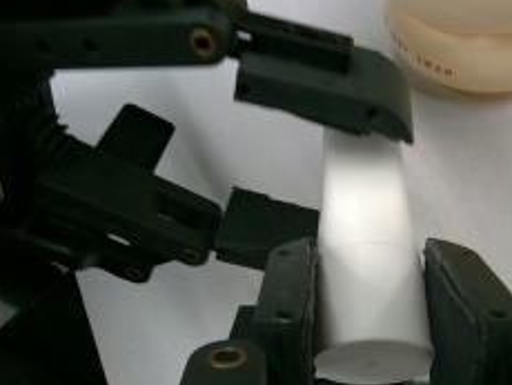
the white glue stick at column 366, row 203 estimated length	1.9 inches
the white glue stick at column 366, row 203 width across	0.7 inches
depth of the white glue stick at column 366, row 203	3.5 inches
